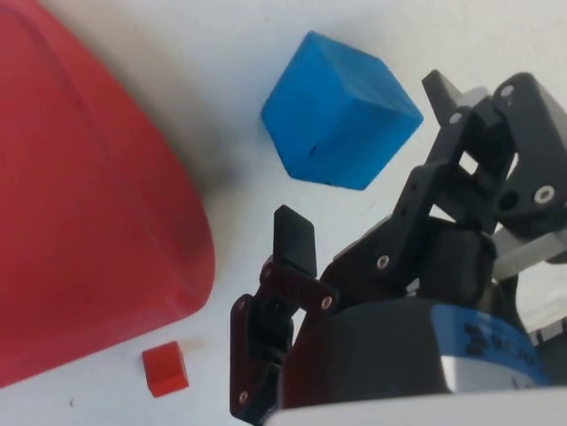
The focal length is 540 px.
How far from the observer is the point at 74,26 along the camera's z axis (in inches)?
8.45

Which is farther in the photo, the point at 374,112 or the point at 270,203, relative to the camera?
the point at 270,203

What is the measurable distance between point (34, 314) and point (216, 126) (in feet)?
0.583

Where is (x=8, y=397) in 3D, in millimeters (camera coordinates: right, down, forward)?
(-215, 135, 421)

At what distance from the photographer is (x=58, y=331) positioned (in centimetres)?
36.9

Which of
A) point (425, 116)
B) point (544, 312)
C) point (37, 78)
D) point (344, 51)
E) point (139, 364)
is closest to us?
point (37, 78)

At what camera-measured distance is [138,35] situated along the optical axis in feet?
0.744

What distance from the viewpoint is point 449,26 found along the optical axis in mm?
279

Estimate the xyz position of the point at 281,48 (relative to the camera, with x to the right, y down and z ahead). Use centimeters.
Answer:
(-0.2, -8.2, 25.5)

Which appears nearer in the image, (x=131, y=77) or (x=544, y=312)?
(x=131, y=77)

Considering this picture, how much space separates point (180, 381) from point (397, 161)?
9.60 inches

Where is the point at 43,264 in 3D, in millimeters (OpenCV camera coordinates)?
(-139, 24, 313)

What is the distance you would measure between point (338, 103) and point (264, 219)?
0.143 m

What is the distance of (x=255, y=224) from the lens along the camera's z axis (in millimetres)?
356

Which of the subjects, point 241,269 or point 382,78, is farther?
point 241,269

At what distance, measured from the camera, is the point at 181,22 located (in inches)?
8.99

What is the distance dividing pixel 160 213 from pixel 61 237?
0.068 meters

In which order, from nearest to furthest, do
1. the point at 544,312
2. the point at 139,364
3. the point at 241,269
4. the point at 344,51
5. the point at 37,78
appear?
the point at 37,78
the point at 344,51
the point at 241,269
the point at 139,364
the point at 544,312

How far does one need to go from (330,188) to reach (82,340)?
20.2 cm

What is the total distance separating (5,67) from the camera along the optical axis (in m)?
0.216

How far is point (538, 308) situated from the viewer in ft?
2.240

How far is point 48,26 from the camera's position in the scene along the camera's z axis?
7.59 inches
